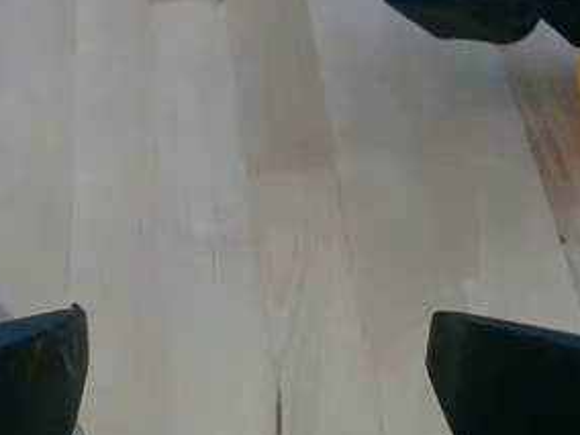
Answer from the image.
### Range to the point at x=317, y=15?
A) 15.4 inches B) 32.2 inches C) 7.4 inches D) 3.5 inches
A) 15.4 inches

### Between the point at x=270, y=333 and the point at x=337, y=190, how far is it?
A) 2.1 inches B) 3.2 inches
B) 3.2 inches

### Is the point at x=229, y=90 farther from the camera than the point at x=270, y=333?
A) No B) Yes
B) Yes

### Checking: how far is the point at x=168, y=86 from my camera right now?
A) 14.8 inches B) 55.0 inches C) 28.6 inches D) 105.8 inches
A) 14.8 inches

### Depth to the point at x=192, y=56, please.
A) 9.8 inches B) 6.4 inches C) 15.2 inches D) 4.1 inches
C) 15.2 inches

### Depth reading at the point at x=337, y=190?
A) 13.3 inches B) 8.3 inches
A) 13.3 inches

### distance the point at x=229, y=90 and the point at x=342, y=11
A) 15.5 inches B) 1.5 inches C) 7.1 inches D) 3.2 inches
D) 3.2 inches

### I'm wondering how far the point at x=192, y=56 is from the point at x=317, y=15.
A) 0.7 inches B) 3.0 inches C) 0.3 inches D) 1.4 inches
B) 3.0 inches

